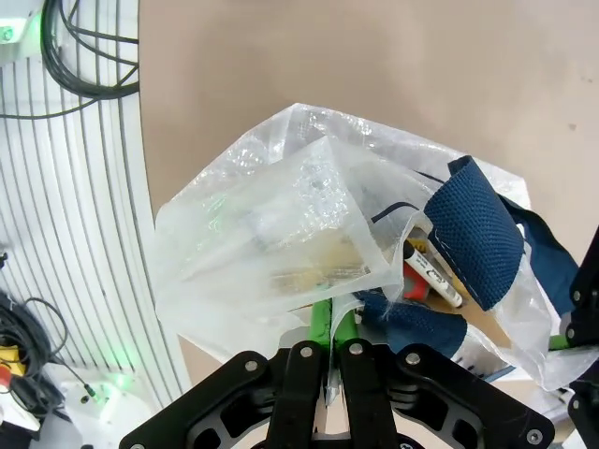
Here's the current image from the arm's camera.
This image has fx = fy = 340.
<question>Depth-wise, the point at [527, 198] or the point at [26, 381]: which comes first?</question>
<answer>the point at [527, 198]</answer>
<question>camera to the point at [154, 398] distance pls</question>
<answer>68.7 centimetres</answer>
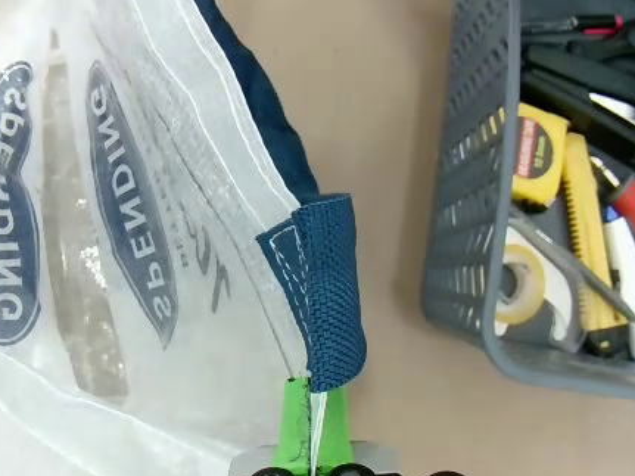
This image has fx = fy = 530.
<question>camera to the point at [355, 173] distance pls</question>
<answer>33.3 centimetres</answer>
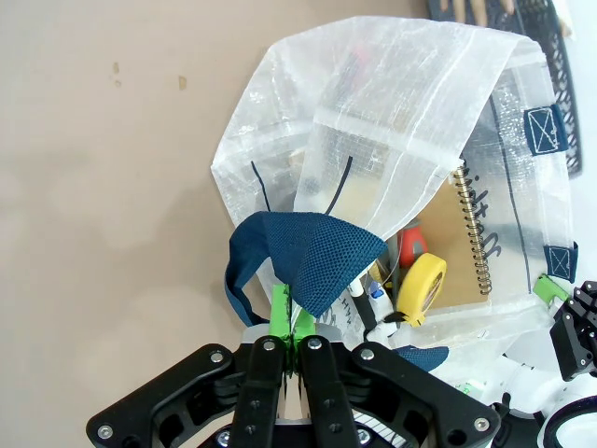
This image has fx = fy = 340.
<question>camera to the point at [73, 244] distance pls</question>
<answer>22.8 centimetres</answer>
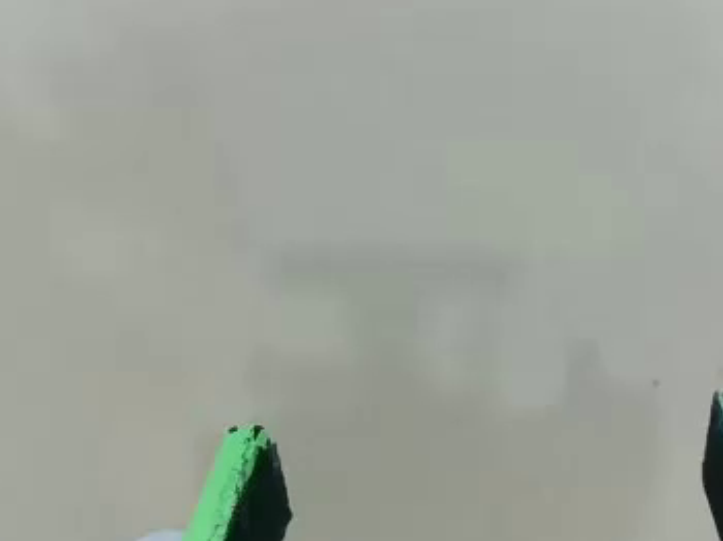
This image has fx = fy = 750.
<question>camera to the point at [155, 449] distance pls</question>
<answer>25.1 centimetres</answer>
